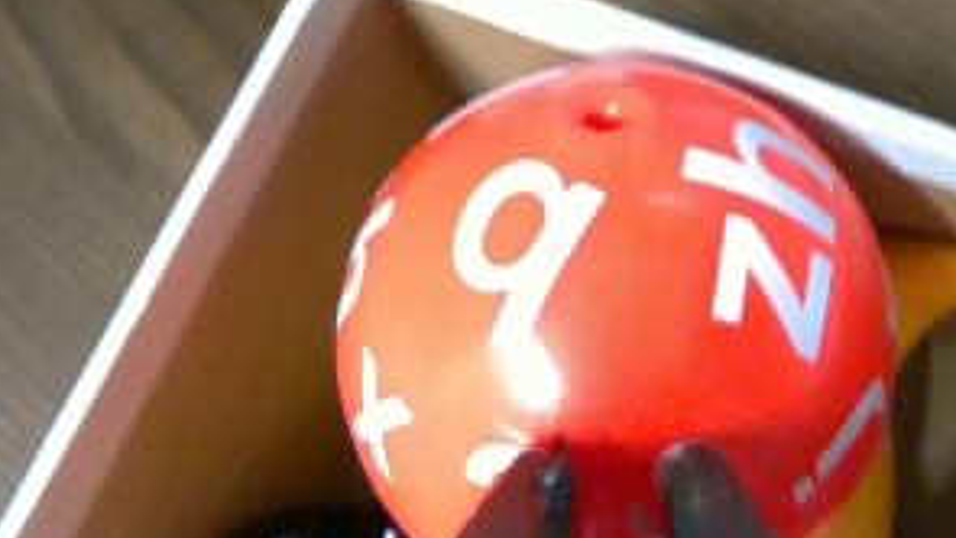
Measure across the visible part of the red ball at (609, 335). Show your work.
Actual size ≈ 5.6 cm
Opposite edges: (363, 459), (859, 211)
Size in pixels = √((859 - 363)² + (459 - 211)²) = 555 px
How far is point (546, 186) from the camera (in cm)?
10.0
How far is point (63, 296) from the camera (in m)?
0.229
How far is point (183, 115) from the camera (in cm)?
24.0
